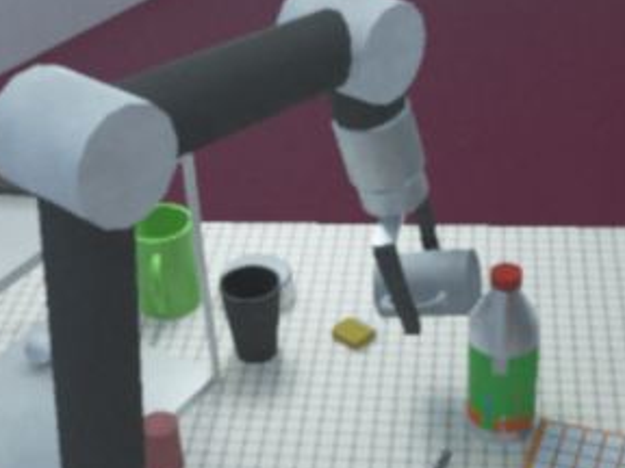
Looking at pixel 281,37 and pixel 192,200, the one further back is pixel 192,200.
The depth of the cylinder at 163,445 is 120 centimetres.
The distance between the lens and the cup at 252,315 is 132 centimetres.
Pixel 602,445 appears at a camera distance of 121 centimetres.
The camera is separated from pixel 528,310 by 117 centimetres.
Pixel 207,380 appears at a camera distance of 133 centimetres.
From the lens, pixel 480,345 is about 118 centimetres away.
